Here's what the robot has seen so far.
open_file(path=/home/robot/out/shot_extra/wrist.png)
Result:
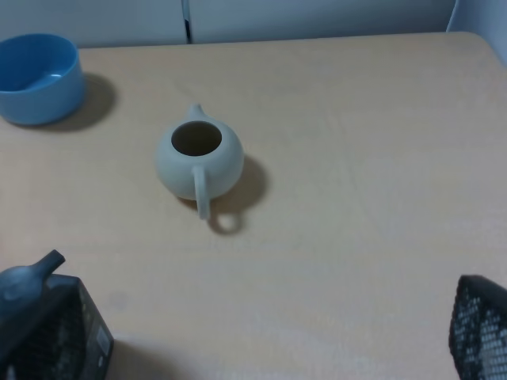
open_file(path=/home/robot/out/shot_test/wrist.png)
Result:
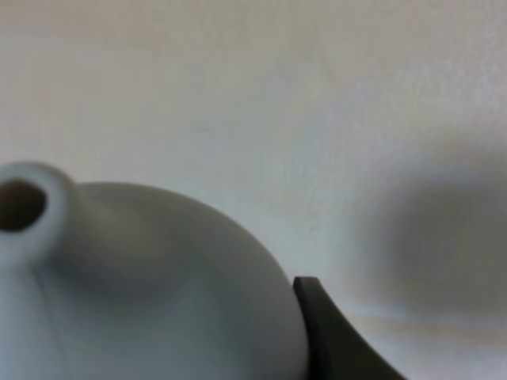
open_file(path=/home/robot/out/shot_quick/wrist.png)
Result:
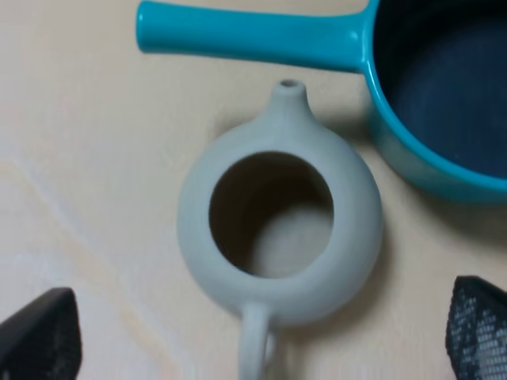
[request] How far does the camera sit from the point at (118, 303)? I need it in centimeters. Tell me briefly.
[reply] The point at (118, 303) sits about 22.8 centimetres away.
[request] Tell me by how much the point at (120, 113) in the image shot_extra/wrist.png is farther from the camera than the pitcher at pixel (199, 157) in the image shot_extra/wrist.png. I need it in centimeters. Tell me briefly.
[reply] Roughly 13.0 centimetres.
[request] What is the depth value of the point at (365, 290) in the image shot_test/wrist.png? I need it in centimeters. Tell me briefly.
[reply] It's 24.8 centimetres away.
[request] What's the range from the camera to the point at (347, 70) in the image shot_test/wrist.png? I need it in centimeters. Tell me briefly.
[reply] Looks like 22.3 centimetres.
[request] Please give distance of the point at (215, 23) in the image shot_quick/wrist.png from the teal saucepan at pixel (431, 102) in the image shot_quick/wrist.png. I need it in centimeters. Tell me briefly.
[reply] Just about 10.4 centimetres.
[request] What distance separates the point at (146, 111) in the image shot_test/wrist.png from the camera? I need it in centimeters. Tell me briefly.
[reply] I'd say 24.3 centimetres.
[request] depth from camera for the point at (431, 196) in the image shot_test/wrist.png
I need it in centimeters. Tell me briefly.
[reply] About 23.1 centimetres from the camera.
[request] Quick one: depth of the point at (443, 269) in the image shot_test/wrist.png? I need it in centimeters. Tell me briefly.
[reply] About 23.9 centimetres from the camera.
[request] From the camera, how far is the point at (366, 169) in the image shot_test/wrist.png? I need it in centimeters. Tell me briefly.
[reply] It's 23.3 centimetres away.
